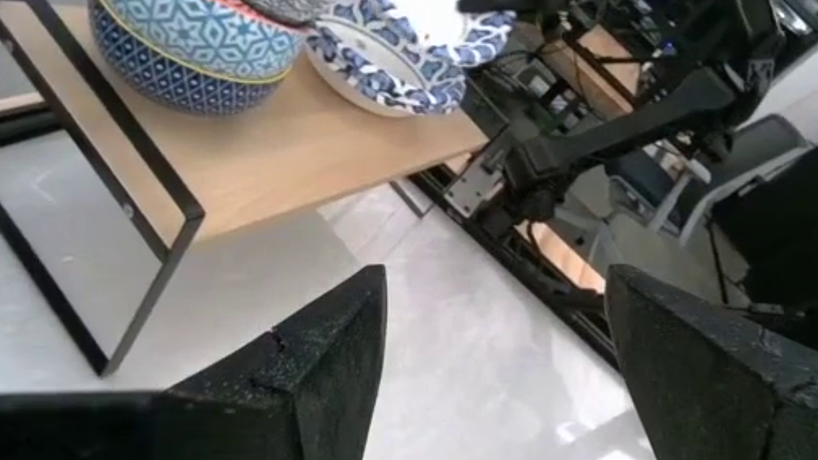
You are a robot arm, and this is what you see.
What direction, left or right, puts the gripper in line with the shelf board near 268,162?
Left

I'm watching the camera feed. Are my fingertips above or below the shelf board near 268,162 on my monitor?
Below

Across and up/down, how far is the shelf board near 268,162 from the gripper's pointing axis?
13.9 centimeters left, 4.6 centimeters down

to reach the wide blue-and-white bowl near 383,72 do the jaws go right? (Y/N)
N

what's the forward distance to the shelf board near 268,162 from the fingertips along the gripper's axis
25.7 centimeters

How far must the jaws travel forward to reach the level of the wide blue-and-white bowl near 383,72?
35.0 centimeters

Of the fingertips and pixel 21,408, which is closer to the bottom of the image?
Pixel 21,408

